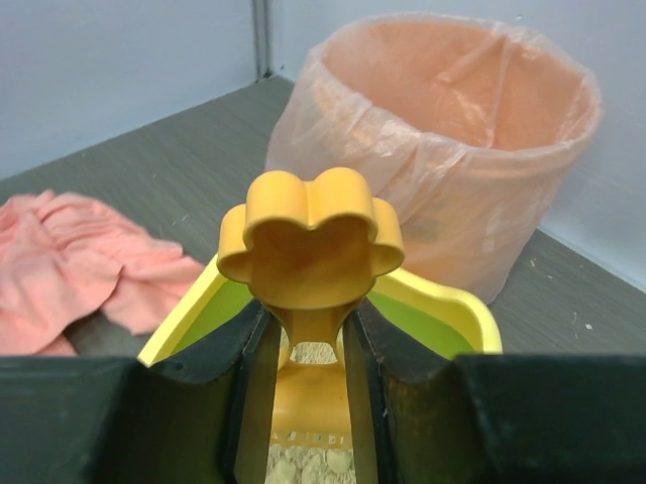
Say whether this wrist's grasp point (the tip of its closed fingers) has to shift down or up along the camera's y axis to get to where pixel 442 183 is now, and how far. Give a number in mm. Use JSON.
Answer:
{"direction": "up", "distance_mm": 61}

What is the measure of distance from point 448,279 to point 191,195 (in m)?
0.396

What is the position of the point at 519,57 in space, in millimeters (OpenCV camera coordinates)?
(198, -185, 384)

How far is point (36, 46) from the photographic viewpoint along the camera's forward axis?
569mm

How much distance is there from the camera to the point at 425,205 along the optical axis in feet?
0.937

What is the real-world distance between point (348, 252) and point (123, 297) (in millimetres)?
408

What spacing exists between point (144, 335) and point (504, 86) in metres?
0.465

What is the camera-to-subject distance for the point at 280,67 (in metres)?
0.848

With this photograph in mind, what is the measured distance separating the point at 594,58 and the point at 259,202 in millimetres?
533

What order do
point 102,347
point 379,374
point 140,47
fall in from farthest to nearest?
1. point 140,47
2. point 102,347
3. point 379,374

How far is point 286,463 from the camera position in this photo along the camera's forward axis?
338mm

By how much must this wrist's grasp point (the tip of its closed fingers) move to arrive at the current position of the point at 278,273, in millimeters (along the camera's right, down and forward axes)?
(-8, -11, -51)

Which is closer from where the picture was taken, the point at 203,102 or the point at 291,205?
the point at 291,205

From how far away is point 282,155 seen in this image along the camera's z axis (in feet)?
1.183

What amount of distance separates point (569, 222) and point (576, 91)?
27.4 cm

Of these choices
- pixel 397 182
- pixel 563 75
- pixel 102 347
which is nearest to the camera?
pixel 397 182

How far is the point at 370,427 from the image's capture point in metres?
0.068

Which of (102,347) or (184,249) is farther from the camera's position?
(184,249)

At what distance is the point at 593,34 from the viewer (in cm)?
43.5

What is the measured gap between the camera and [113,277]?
0.430 meters

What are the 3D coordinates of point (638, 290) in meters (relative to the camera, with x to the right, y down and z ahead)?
(0.411, 0.057, 0.503)

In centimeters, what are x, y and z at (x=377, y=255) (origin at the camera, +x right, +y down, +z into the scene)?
(1.3, 0.2, 8.9)

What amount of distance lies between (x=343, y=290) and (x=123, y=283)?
405 millimetres

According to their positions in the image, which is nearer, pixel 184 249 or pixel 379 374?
pixel 379 374

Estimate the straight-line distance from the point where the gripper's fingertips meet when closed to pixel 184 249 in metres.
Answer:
0.402

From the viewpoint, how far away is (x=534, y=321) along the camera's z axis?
0.466 meters

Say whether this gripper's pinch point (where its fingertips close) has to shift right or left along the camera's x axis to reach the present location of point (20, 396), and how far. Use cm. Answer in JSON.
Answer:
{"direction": "left", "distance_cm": 2.2}
